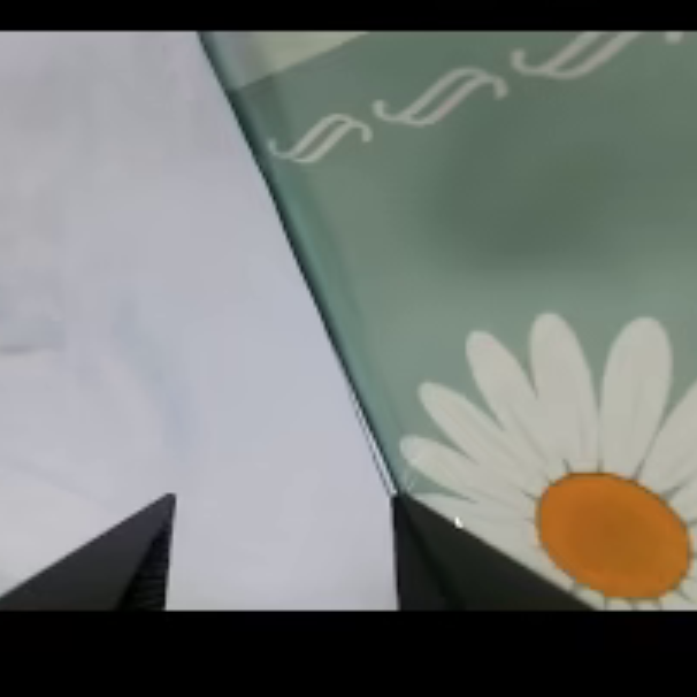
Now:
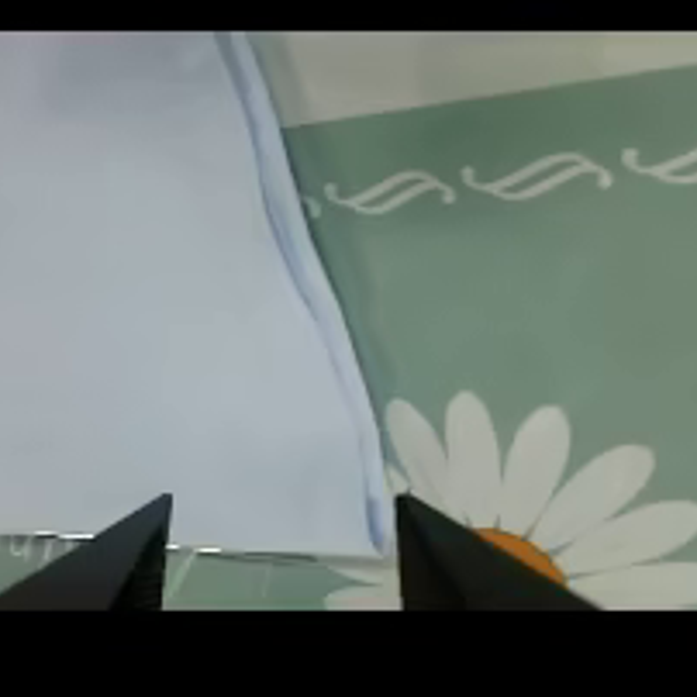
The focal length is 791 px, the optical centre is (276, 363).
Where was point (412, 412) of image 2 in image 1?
[493, 344]
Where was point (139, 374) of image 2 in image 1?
[224, 333]
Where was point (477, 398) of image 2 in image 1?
[561, 319]
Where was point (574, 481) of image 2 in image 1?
[688, 407]
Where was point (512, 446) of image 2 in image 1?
[609, 372]
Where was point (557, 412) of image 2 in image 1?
[654, 325]
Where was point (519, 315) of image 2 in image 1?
[592, 214]
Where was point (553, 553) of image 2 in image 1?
[678, 498]
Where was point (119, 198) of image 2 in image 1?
[182, 155]
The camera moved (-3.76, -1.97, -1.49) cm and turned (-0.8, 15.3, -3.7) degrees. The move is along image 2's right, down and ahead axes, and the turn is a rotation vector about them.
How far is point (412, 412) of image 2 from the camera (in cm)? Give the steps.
Same point in image 1: (493, 344)
Lens distortion: small
Without the rotation = (493, 344) rotated by (0.8, -15.3, 3.7) degrees = (278, 341)
Shift in x = 278 − 412 = -134 px
Pixels from centre = 278 − 276 = 2 px
Depth = (focal length × move right − pixels from centre × move ahead) / shift = (791 × (-3.76) − 2 × (-1.49)) / (-134) = (-2974.16 − (-2.98)) / (-134) = -2971.18 / (-134) = 22.2 cm
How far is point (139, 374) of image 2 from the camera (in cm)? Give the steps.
Same point in image 1: (224, 333)
Lens distortion: small
Without the rotation = (224, 333) rotated by (0.8, -15.3, 3.7) degrees = (5, 309)
Shift in x = 5 − 139 = -134 px
Pixels from centre = 5 − 276 = -271 px
Depth = (focal length × move right − pixels from centre × move ahead) / shift = (791 × (-3.76) − (-271) × (-1.49)) / (-134) = (-2974.16 − 403.79) / (-134) = -3377.95 / (-134) = 25.2 cm
